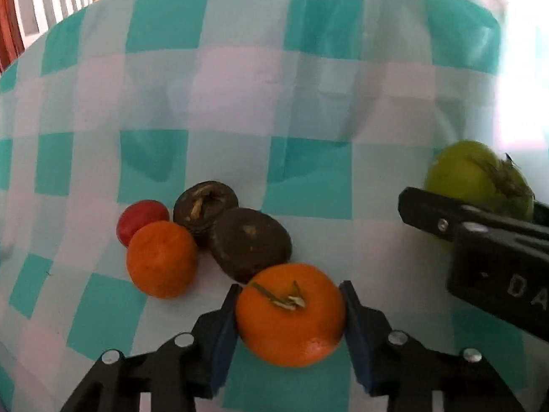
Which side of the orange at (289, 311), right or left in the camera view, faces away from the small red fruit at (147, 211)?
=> right
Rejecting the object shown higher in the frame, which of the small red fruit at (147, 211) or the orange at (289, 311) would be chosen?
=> the orange
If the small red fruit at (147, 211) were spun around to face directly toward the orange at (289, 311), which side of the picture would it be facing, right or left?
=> right
